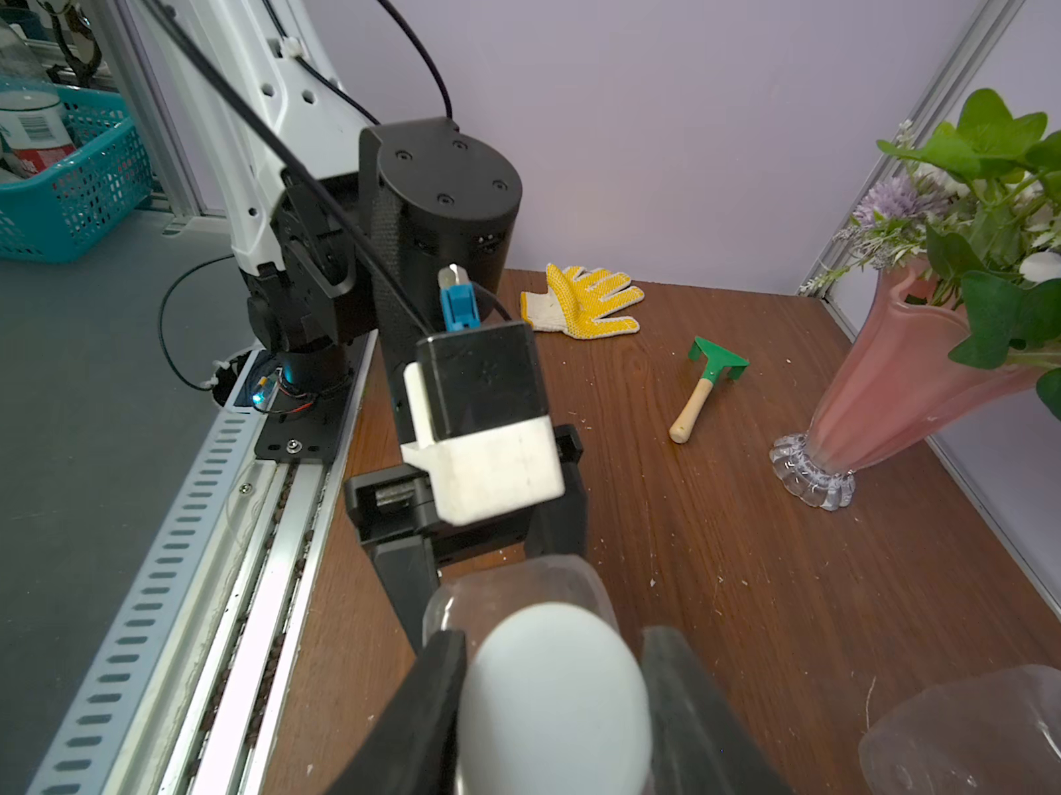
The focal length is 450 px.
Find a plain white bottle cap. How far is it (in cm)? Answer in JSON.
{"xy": [555, 710], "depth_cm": 7.5}
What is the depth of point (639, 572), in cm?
41.4
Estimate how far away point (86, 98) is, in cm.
63.8
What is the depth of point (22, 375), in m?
0.451
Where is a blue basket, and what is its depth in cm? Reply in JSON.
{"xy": [42, 219], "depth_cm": 52.4}
